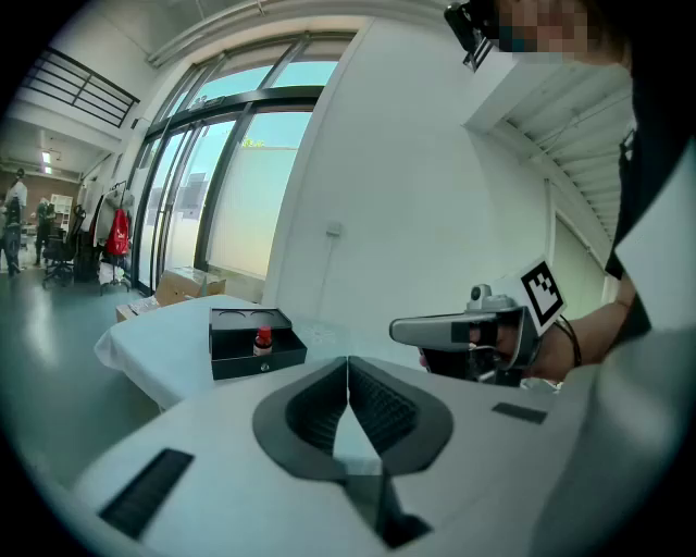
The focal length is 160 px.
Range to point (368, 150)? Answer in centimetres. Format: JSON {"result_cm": 93.7}
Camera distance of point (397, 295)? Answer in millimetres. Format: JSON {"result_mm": 1002}
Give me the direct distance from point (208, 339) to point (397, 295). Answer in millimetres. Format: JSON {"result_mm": 957}
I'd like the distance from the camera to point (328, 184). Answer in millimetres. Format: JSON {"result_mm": 965}
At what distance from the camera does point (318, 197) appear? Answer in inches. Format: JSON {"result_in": 38.3}
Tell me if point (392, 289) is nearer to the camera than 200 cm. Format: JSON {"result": true}
